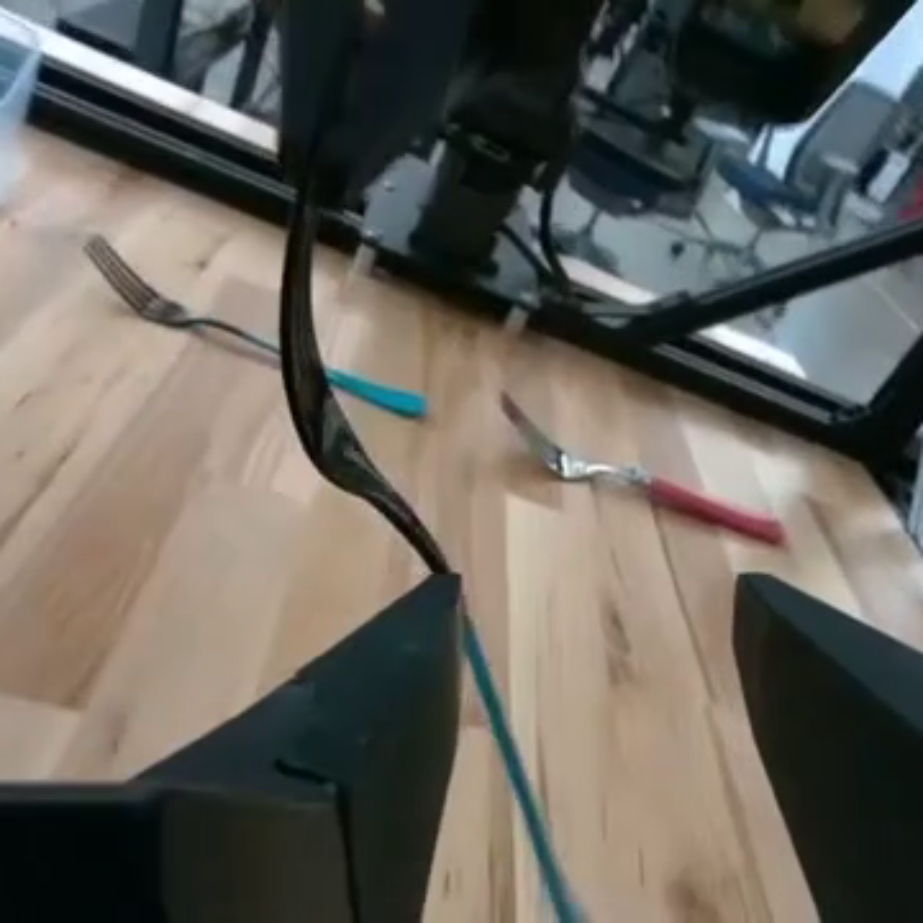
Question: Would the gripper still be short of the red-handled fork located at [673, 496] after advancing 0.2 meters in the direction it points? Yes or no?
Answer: yes

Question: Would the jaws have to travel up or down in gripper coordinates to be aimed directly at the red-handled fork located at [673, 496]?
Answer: down

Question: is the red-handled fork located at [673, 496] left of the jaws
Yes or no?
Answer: no

